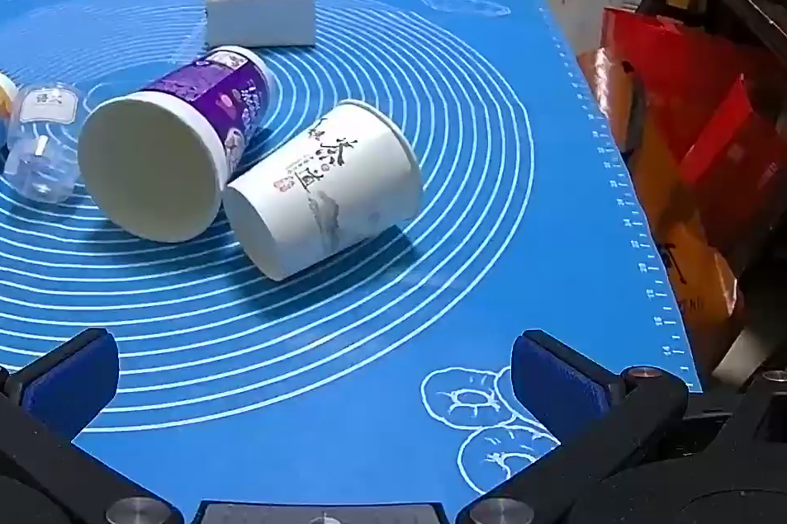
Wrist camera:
Prompt: How much jaw opening does the white ink-painted paper cup at (347, 177) require?
Response: Around 57 millimetres

Prompt: how far away is the white ink-painted paper cup at (347, 177) from the camera in this shot
Response: Around 276 millimetres

Prompt: How far do you reckon the white tissue box at (250, 13) is from the white ink-painted paper cup at (347, 177)?
Response: Around 256 millimetres

Prompt: Depth-wise, the white tissue box at (250, 13) or the purple-printed paper cup at (158, 151): which comes first?
Response: The purple-printed paper cup

Prompt: Determine the length of the white ink-painted paper cup at (347, 177).
Response: Around 91 millimetres

